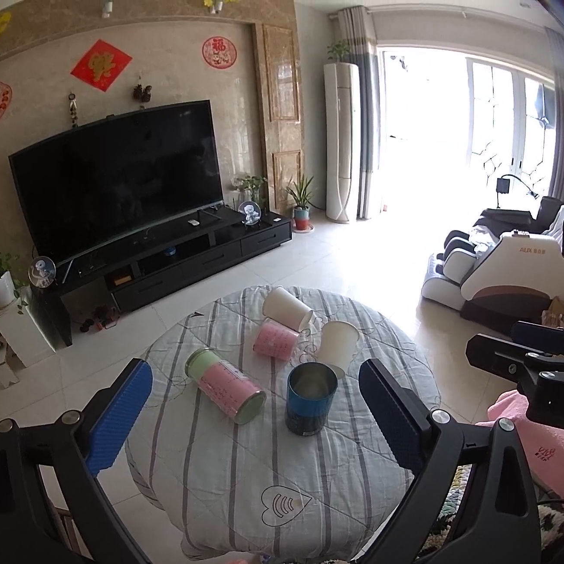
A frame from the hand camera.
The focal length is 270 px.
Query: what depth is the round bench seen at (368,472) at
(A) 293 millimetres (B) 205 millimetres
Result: A
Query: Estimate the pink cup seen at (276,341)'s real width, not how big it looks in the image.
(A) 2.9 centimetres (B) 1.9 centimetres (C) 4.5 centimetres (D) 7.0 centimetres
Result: D
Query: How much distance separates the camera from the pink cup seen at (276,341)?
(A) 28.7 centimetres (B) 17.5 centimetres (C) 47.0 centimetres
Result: C
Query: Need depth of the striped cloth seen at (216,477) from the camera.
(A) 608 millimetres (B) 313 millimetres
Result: B
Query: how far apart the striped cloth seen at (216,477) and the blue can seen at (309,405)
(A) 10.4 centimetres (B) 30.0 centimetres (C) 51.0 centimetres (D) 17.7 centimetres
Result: D
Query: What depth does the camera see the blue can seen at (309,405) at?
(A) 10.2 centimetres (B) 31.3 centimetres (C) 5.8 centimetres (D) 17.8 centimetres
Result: B
